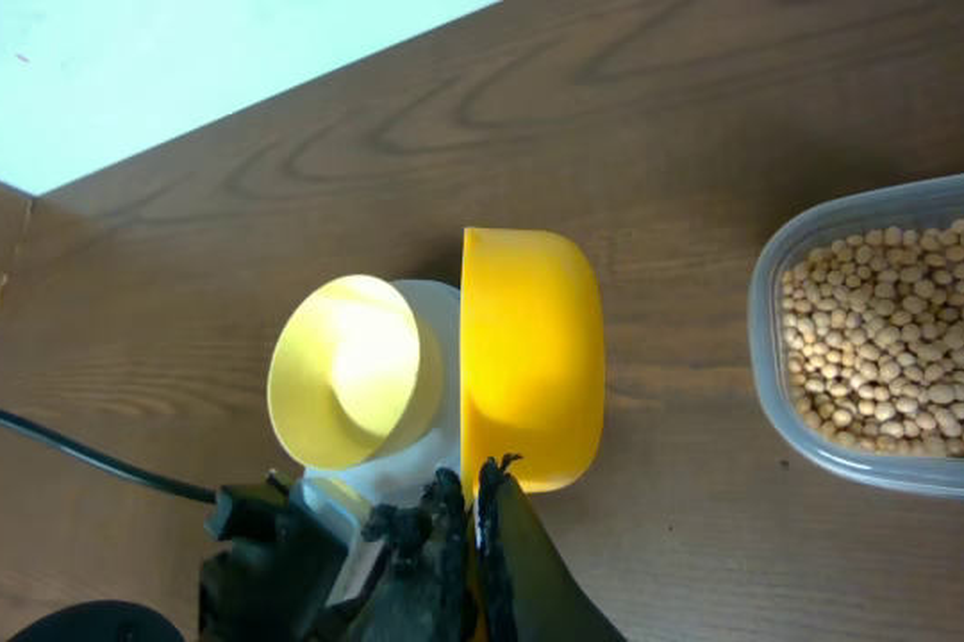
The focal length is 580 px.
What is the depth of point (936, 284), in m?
0.234
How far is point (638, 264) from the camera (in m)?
0.356
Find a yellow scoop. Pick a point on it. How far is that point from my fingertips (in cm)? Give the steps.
Where the fingertips would meet: at (453, 530), depth ≈ 9.5 cm
Yellow scoop: at (529, 293), depth ≈ 11.3 cm
Forward = object depth − fingertip depth = 11.3 − 9.5 = 1.8 cm
Right of the fingertips ≈ 1.5 cm
Down from the fingertips ≈ -4.0 cm
Distance = √(forward² + right² + down²) = √(1.8² + 1.5² + (-4.0)²) = 4.6 cm
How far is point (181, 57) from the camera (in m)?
0.591
